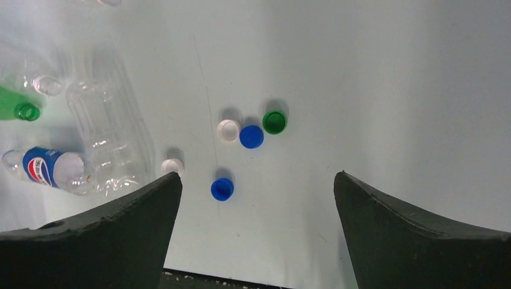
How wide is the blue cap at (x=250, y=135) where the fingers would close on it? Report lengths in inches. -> Probably around 1.2 inches.
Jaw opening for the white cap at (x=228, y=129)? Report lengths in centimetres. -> Roughly 3.1 centimetres.
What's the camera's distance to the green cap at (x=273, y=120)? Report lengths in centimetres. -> 32.9 centimetres, roughly.
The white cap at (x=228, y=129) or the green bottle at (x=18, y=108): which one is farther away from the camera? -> The green bottle is the farther one.
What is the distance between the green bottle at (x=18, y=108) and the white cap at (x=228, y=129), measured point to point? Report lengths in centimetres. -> Somewhere around 36.8 centimetres.
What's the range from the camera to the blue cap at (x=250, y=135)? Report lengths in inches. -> Looks like 13.2 inches.
